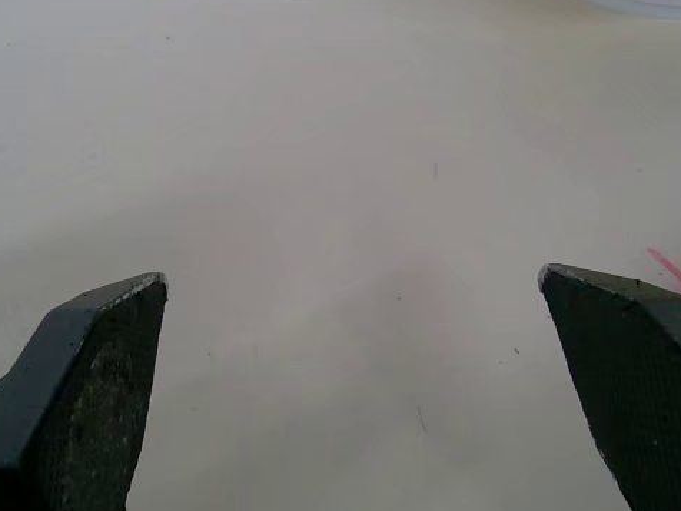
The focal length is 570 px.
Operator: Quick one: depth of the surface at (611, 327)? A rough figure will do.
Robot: 3 inches, roughly.
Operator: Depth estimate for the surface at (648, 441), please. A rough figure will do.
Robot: Approximately 3 inches.
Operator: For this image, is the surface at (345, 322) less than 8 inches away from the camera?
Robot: Yes
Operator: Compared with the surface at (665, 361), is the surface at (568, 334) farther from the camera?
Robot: Yes
